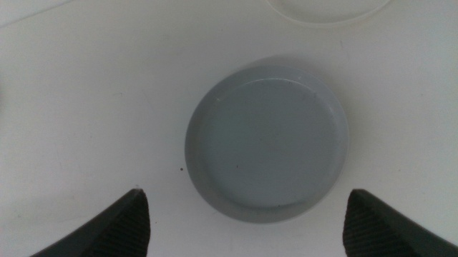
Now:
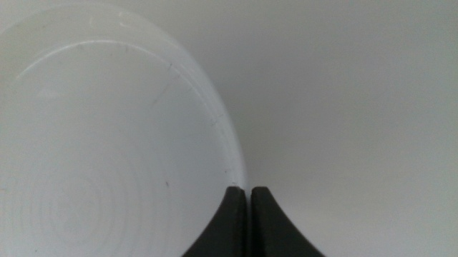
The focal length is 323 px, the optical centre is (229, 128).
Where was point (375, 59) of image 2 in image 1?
[216, 15]
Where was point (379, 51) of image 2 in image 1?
[217, 12]
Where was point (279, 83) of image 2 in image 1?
[176, 40]
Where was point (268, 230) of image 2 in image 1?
on the gripper
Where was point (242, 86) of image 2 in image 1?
[158, 47]
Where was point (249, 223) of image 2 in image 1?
on the gripper
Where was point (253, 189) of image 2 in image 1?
on the gripper
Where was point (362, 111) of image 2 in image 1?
[216, 38]
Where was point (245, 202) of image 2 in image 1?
on the gripper
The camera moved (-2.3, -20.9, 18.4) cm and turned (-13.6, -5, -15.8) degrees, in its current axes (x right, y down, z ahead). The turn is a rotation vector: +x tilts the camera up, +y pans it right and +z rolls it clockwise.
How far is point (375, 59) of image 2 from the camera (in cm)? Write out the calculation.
In image 1: (216, 15)
Lens distortion: small
With the camera's turn undone = (216, 15) rotated by (13.6, 5, 15.8) degrees = (291, -76)
Parallax in y = -76 - 59 = -135 px
Pixels from centre = -76 - 128 = -204 px
Depth = (focal length * move down - pixels from centre * move ahead) / parallax = (323 * (-20.9) - (-204) * 18.4) / (-135) = (-6750.7 - (-3753.6)) / (-135) = -2997.1 / (-135) = 22.2 cm
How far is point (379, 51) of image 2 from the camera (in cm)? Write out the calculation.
In image 1: (217, 12)
Lens distortion: small
With the camera's turn undone = (217, 12) rotated by (13.6, 5, 15.8) degrees = (293, -79)
Parallax in y = -79 - 51 = -130 px
Pixels from centre = -79 - 128 = -207 px
Depth = (focal length * move down - pixels from centre * move ahead) / parallax = (323 * (-20.9) - (-207) * 18.4) / (-130) = (-6750.7 - (-3808.8)) / (-130) = -2941.9 / (-130) = 22.6 cm
